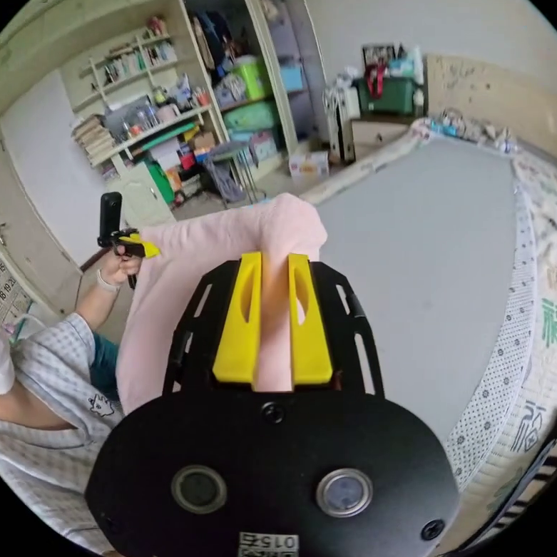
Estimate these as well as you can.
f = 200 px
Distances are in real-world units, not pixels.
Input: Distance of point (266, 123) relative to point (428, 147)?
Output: 1807 millimeters
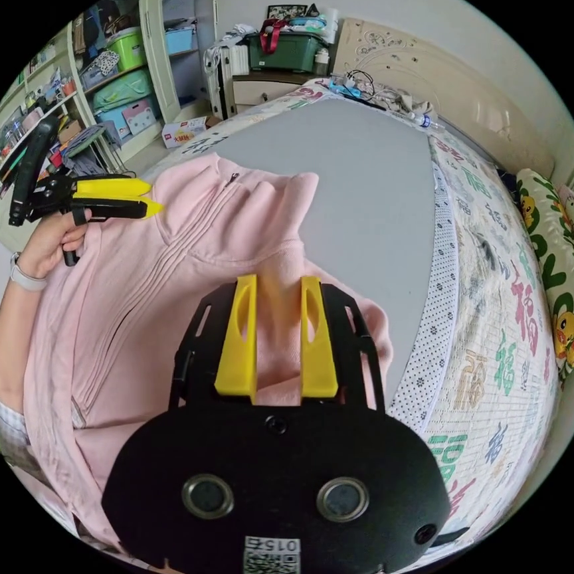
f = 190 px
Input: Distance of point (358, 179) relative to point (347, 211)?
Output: 101 millimeters
